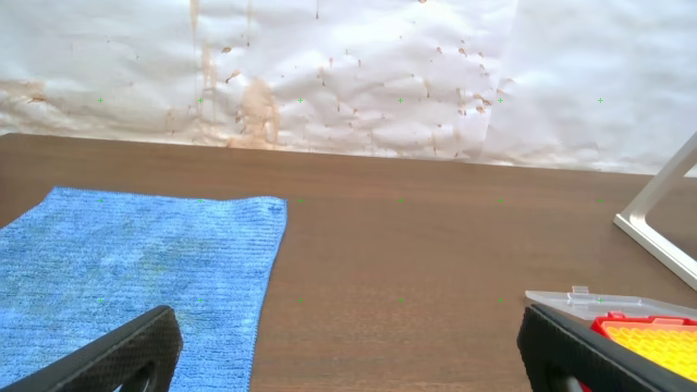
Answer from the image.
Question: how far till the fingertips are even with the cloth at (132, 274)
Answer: 0.182 meters

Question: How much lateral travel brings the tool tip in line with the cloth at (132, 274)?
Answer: Left: 0.211 meters

